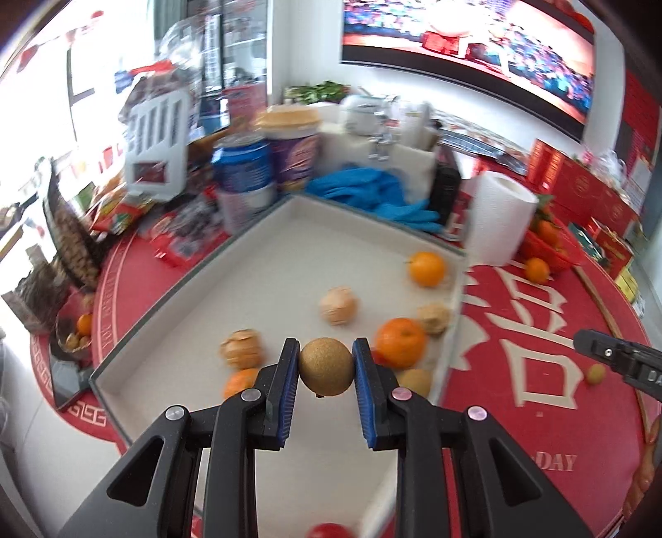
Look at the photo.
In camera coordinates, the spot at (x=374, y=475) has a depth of 12 centimeters.
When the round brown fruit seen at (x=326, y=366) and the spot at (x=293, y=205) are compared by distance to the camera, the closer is the round brown fruit seen at (x=326, y=366).
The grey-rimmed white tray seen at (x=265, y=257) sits 26 centimeters from the camera.
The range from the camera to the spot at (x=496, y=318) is 22 centimeters.
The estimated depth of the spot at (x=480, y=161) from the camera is 116 centimeters.
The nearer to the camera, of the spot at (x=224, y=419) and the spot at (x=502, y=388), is the spot at (x=224, y=419).
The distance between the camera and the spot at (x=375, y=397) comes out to 8 centimeters.
